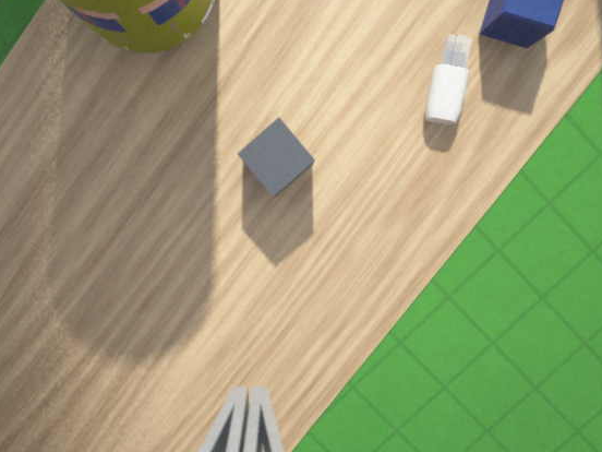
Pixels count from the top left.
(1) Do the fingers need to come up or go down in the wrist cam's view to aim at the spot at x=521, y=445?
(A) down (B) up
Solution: (A)
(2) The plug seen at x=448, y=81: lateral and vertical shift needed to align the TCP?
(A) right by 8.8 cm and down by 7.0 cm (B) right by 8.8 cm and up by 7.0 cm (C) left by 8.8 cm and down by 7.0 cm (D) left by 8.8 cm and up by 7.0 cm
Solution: (B)
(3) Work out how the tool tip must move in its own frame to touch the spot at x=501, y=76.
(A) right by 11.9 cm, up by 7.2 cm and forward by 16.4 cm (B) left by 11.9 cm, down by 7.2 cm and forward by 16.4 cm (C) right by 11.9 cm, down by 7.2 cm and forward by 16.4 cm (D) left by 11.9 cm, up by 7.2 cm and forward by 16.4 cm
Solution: (A)
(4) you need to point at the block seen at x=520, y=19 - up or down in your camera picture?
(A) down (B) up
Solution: (B)
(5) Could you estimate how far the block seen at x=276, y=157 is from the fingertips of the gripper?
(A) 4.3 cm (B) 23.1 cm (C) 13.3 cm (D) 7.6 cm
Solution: (C)
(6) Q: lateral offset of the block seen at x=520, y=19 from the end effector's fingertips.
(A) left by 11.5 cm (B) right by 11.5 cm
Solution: (B)
